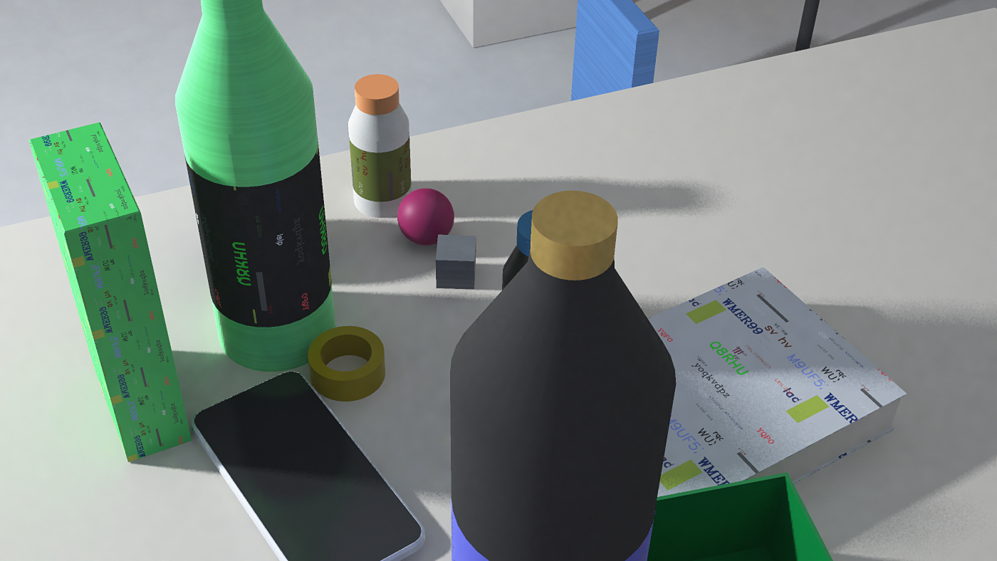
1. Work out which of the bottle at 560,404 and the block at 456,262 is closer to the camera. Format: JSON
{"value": "bottle"}
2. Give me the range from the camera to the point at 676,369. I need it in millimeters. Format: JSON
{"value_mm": 775}
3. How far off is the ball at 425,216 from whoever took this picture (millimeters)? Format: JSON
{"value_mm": 875}
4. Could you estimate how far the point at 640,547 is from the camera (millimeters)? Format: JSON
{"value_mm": 534}
